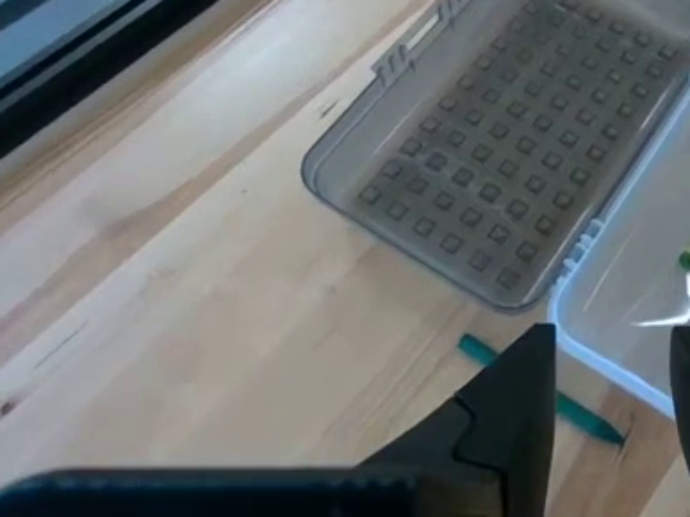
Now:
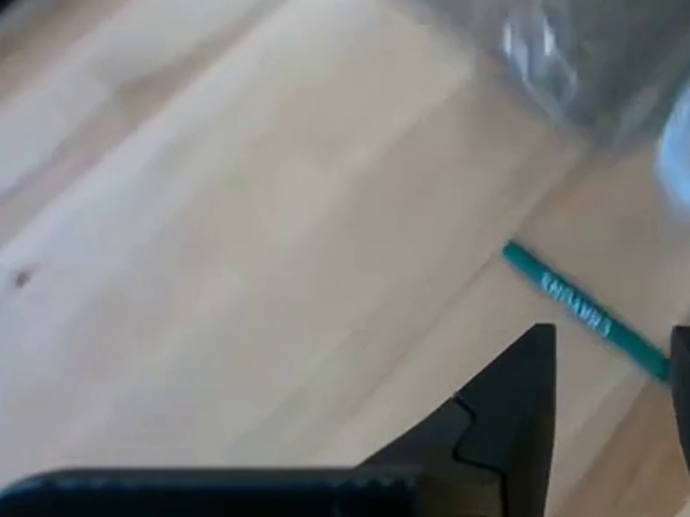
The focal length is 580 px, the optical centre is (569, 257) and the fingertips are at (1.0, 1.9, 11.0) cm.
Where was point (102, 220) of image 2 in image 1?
[89, 345]
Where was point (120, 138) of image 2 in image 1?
[106, 272]
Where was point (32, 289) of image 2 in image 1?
[18, 414]
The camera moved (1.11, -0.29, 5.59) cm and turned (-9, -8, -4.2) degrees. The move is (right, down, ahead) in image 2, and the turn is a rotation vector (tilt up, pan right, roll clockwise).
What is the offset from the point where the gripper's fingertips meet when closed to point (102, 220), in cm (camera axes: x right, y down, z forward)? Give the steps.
Match in image 1: (89, 345)
Lens distortion: small
Corrected for the turn = (89, 345) rotated by (9, 8, 4.2) degrees = (213, 220)
Disparity in x = 213 - 102 = 111 px
Pixels from centre = 213 - 569 = -356 px
Depth = (focal length * move right - pixels from centre * move ahead) / disparity = (580 * 1.11 - (-356) * 5.59) / 111 = (643.8 - (-1990.04)) / 111 = 2633.84 / 111 = 23.7 cm
Right of the camera ~ -19.4 cm
Down from the camera ~ -1.5 cm
From the fingertips = (right, down, depth) - fingertips = (-19.4, -1.5, 23.7) - (1.0, 1.9, 11.0) = (-20.4, -3.4, 12.7) cm
Between the fingers? no
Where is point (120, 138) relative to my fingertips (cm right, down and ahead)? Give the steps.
Match in image 1: (106, 272)
Lens distortion: small
Corrected for the turn = (106, 272) rotated by (9, 8, 4.2) degrees = (225, 155)
Disparity in x = 225 - 120 = 105 px
Pixels from centre = 225 - 569 = -344 px
Depth = (focal length * move right - pixels from centre * move ahead) / disparity = (580 * 1.11 - (-344) * 5.59) / 105 = (643.8 - (-1922.96)) / 105 = 2566.76 / 105 = 24.4 cm
Right of the camera ~ -19.2 cm
Down from the camera ~ -5.1 cm
From the fingertips = (right, down, depth) - fingertips = (-19.2, -5.1, 24.4) - (1.0, 1.9, 11.0) = (-20.2, -7.0, 13.4) cm
Between the fingers? no
